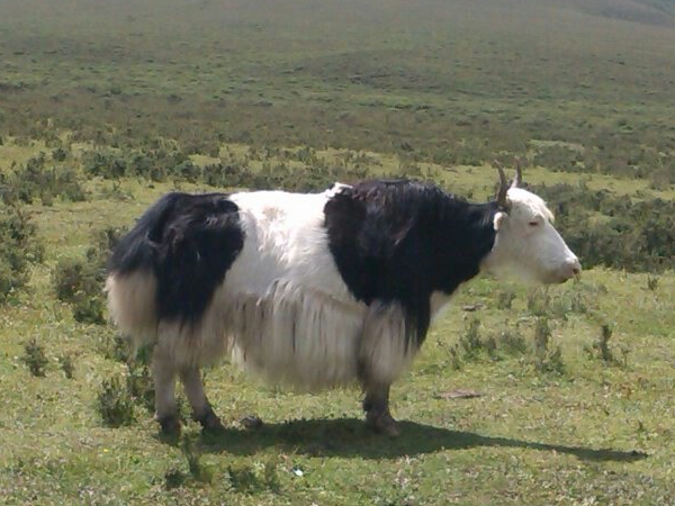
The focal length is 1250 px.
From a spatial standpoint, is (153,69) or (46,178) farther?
(153,69)

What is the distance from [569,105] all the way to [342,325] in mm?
63236

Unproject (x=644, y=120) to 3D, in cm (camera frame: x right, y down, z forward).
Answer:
(1504, -649, 6132)

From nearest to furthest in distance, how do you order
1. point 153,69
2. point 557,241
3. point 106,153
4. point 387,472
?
1. point 387,472
2. point 557,241
3. point 106,153
4. point 153,69

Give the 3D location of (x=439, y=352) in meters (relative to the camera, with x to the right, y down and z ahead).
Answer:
(0.95, 0.93, 11.62)

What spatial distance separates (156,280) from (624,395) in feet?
13.8

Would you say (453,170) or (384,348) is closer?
(384,348)

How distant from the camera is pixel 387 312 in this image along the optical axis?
26.9ft

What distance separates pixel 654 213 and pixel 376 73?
2204 inches

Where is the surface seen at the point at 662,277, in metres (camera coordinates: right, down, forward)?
(4.35, 0.32, 16.73)

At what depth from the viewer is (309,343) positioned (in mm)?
8047

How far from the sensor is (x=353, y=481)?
7094mm

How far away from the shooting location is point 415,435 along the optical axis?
329 inches

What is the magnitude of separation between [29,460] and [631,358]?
6.56 meters

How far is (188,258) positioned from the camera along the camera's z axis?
316 inches

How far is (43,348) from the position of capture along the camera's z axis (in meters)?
10.3

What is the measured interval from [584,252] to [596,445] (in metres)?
9.70

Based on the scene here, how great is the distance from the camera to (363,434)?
833cm

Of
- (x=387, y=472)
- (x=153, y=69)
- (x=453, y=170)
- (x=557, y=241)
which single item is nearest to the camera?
(x=387, y=472)

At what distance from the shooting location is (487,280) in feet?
49.8

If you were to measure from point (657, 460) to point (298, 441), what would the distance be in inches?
91.3

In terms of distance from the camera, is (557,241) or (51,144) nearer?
(557,241)

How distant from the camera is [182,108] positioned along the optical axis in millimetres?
53097
